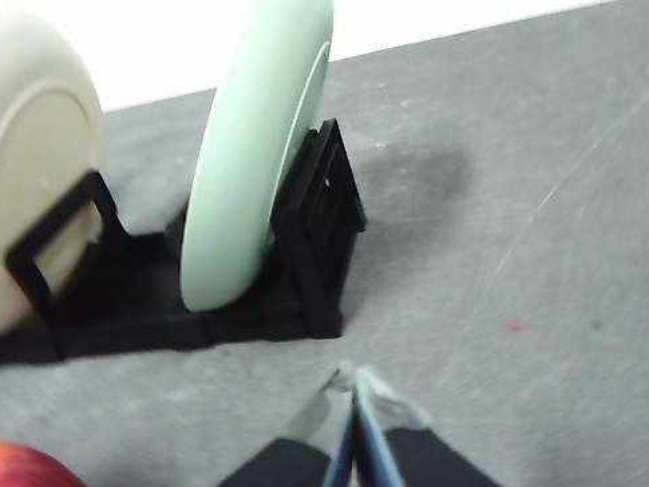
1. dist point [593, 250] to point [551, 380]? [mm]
About 97 mm.
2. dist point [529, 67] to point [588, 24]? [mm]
About 110 mm.
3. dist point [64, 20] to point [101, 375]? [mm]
About 608 mm.
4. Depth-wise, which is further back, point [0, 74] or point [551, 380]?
Point [0, 74] is further.
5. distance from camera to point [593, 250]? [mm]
Roughly 324 mm.
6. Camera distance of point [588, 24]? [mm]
Looks like 619 mm.
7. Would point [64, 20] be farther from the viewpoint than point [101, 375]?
yes
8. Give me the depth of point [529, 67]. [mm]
569 mm, roughly.
